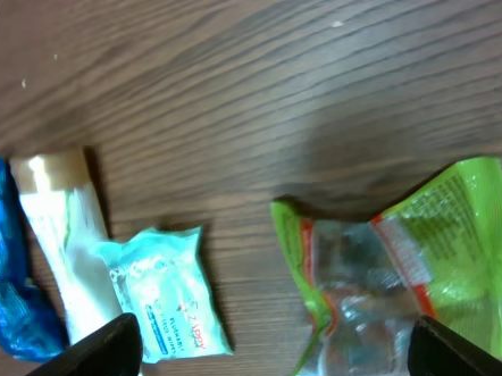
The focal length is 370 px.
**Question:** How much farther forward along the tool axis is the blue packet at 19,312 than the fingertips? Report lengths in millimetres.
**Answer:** 167 millimetres

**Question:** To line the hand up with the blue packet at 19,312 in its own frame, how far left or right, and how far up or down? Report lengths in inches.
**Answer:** 8.4 inches to the left / 5.5 inches down

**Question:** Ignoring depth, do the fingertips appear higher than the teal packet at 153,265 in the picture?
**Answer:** no

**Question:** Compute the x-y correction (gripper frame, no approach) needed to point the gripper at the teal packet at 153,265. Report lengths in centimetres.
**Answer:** 8.5 centimetres to the left / 7.7 centimetres down

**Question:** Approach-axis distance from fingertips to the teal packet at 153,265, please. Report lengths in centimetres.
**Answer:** 14.7 centimetres

